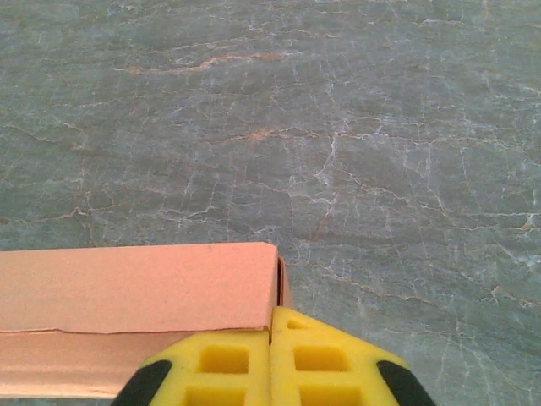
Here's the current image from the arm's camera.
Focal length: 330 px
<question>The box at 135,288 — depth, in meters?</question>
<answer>Looks like 0.094 meters.</answer>
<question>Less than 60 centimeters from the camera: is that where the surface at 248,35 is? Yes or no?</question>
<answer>yes</answer>
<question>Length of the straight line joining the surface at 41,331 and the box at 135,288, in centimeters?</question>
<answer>approx 2.6 centimeters</answer>
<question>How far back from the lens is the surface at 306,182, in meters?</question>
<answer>Roughly 0.241 meters.</answer>
